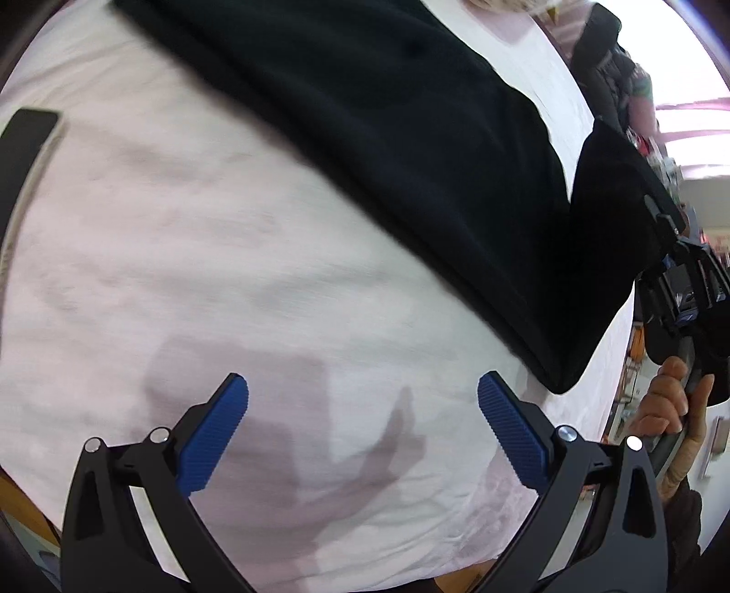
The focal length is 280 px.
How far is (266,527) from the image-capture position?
0.373 feet

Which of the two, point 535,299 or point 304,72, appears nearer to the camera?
point 304,72

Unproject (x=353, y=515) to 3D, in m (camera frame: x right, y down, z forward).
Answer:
(-0.007, 0.139, 0.143)

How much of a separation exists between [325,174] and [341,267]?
49 millimetres

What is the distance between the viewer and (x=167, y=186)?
0.092m

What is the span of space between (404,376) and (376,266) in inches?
2.62

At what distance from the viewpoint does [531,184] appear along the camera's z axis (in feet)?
0.751

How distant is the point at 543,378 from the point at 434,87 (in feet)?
1.011

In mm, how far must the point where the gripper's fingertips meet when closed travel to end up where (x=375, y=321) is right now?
31

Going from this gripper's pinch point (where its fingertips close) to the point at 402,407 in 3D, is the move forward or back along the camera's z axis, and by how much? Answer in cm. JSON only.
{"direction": "forward", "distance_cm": 3.1}

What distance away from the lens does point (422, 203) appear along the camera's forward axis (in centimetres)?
15.4

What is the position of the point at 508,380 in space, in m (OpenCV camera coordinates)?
(0.133, 0.074, 0.229)

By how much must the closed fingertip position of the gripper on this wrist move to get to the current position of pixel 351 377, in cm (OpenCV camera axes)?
(-0.7, 0.5, 1.2)

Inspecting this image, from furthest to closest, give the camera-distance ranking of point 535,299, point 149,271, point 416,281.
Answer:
point 535,299
point 416,281
point 149,271

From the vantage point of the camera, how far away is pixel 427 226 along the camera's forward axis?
15.7 centimetres

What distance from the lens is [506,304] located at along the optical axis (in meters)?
0.204

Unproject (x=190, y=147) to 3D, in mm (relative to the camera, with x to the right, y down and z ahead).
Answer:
(-80, -70, 96)

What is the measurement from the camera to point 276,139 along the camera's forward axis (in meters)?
0.118

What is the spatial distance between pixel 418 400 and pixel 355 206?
122 mm

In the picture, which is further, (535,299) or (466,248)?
(535,299)

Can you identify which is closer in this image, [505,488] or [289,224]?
[289,224]

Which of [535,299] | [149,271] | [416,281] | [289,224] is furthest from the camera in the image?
[535,299]

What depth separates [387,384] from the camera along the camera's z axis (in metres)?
0.155

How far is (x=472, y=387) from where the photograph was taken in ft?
0.651

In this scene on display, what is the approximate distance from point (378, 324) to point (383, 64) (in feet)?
0.537

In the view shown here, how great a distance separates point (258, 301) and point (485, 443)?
0.230 metres

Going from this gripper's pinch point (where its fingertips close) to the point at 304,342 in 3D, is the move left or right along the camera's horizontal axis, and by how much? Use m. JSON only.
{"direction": "left", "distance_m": 0.028}
